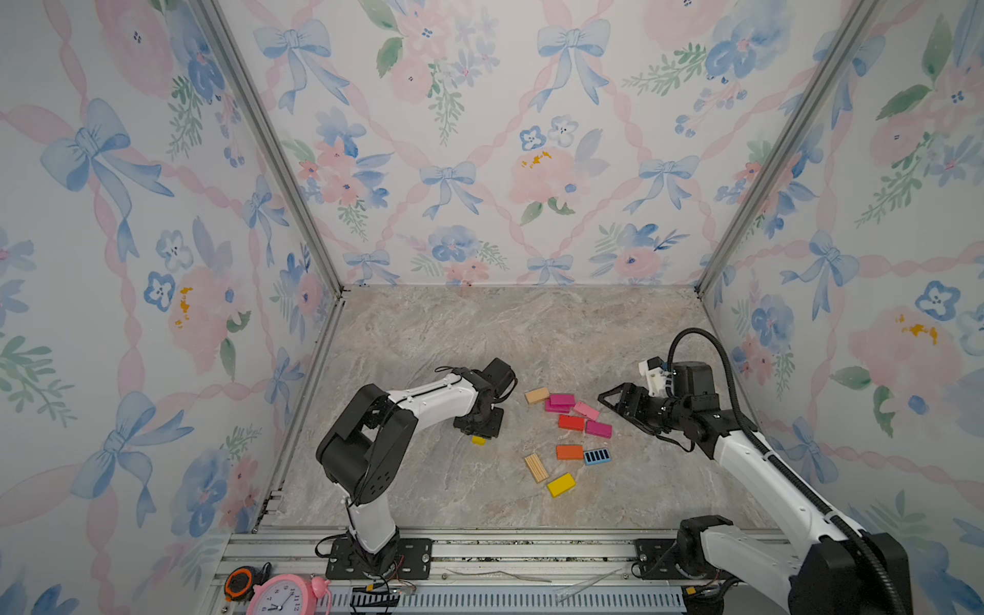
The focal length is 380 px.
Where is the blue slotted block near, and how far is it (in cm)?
(601, 455), 88.3 cm
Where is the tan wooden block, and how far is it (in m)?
(535, 395), 0.986 m
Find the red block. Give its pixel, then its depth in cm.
(568, 422), 94.6 cm
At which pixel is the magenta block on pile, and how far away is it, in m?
(563, 403), 0.963 m
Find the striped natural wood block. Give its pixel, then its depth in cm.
(537, 470), 86.1 cm
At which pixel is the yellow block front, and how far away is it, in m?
(567, 482), 0.852 m
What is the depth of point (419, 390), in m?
0.57
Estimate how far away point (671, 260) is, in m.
1.20
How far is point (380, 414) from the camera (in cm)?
53.2
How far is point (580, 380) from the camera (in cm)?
102.3
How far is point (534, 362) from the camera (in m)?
1.06
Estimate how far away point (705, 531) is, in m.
0.65
